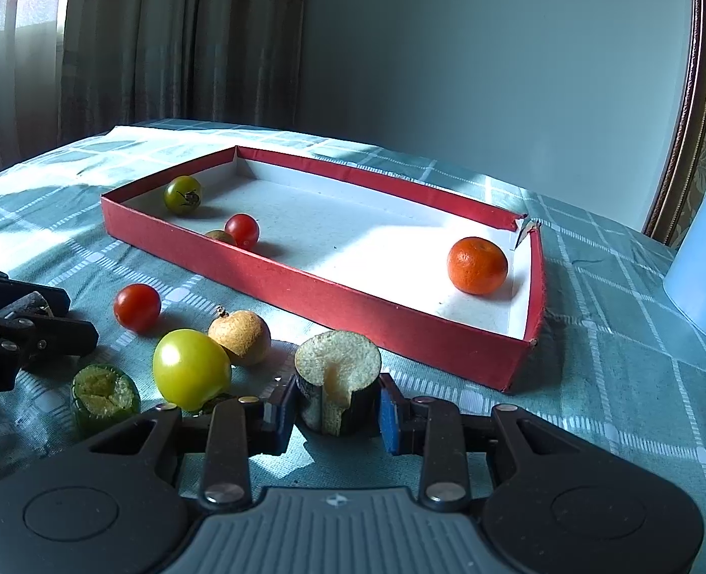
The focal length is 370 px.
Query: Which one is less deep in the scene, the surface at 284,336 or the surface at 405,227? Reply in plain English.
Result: The surface at 284,336 sits closer.
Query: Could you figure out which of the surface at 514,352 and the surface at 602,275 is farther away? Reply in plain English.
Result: It would be the surface at 602,275.
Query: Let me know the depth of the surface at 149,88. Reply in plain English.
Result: It's about 77.5 centimeters away.
